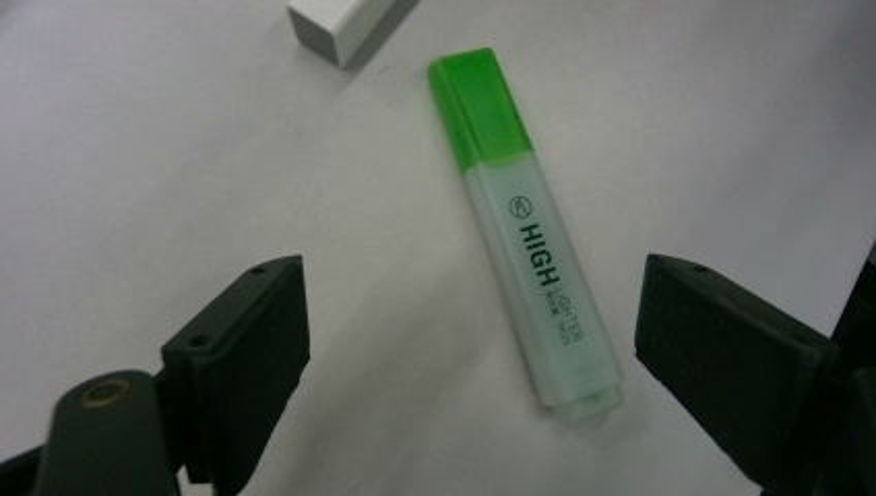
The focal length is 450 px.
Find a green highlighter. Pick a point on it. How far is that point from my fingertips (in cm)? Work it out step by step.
Where the fingertips would meet: at (475, 277), depth ≈ 11.4 cm
Green highlighter: at (548, 296), depth ≈ 13.1 cm
Forward = object depth − fingertip depth = 13.1 − 11.4 = 1.7 cm
Right of the fingertips ≈ 2.3 cm
Down from the fingertips ≈ 0.7 cm
Straight-line distance = √(forward² + right² + down²) = √(1.7² + 2.3² + 0.7²) = 2.9 cm
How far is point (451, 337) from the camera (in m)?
0.140
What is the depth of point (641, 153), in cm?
16.2
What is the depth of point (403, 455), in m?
0.131
